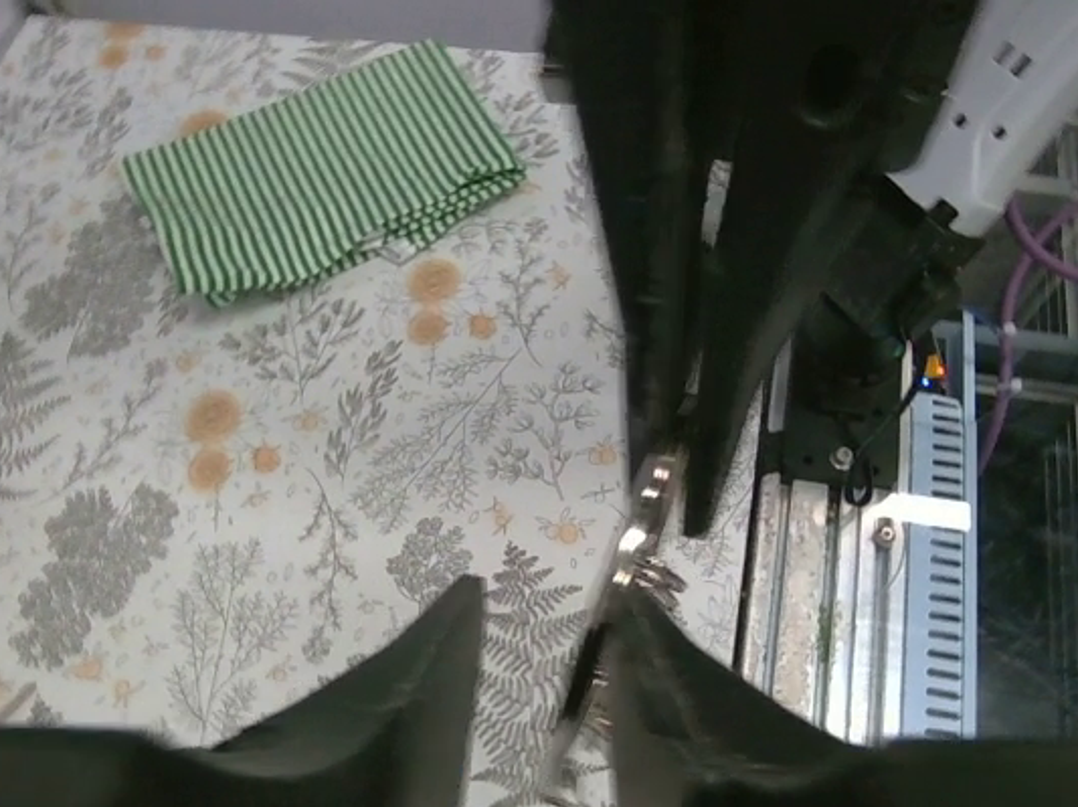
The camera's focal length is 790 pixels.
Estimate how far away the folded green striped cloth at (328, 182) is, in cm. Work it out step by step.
Real span ≈ 26.3 cm
Edge pixels: (163, 247), (492, 118)
Apparent span = sqrt((492 - 163)^2 + (247 - 118)^2) = 353 px
Depth = focal length * real span / apparent span = 790 * 26.3 / 353 = 58.9 cm
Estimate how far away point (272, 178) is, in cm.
60.6
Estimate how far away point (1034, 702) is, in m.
0.433
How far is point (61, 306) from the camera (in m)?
0.588
